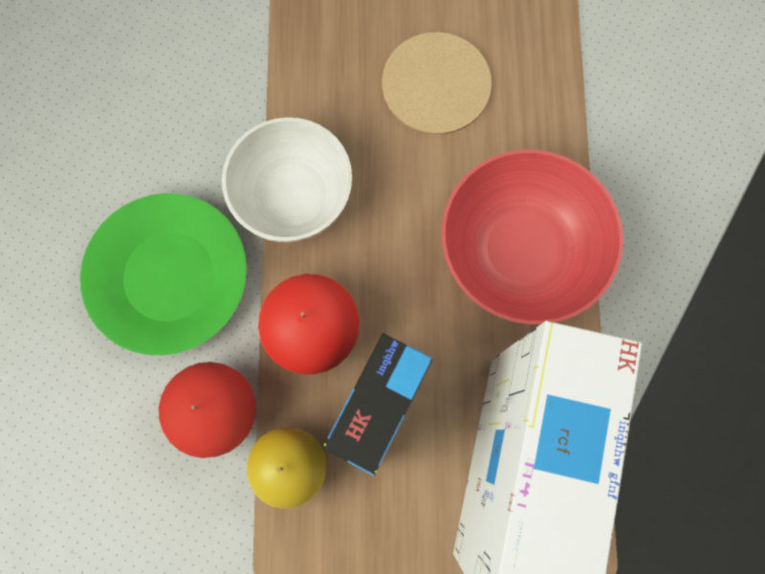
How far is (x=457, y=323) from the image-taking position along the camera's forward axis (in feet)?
2.020

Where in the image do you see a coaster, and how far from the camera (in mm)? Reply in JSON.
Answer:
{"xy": [436, 83], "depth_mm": 658}

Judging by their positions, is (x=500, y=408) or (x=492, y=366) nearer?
(x=500, y=408)

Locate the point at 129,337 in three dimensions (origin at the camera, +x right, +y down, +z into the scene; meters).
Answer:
(-0.215, 0.043, 0.601)

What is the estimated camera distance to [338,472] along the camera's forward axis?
1.938ft

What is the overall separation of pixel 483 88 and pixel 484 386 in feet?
0.902

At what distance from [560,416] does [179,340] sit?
34.5cm

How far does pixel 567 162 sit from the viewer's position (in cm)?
59.7

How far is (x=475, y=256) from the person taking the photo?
0.620 meters

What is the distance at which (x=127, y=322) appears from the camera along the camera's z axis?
609 millimetres

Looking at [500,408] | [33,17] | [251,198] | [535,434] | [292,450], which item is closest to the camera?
[535,434]

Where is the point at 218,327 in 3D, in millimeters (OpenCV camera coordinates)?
(-139, 34, 599)

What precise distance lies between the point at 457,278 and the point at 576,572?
261 millimetres

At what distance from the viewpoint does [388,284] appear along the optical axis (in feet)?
2.045

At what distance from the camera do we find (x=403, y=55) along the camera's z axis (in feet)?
2.178

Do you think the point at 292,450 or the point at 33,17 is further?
the point at 33,17

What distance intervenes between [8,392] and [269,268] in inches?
9.73

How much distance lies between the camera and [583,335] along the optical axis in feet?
1.307
